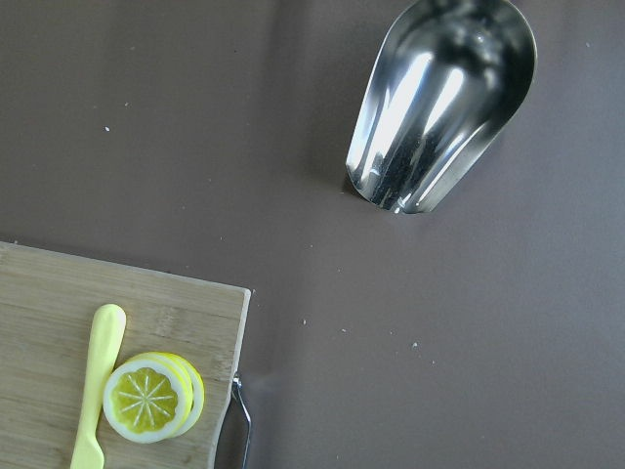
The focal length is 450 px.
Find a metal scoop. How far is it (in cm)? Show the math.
Position in the image: (450, 78)
Opposite edges: (370, 80), (504, 124)
Size in the image = √((504 − 370)² + (124 − 80)²) = 141 px
Actual size ≈ 9.1 cm
Depth = focal length × actual size / size in the image = 450 × 9.1 / 141 = 29.0 cm
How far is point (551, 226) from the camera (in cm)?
31.8
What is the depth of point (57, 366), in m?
0.321
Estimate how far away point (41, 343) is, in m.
0.322
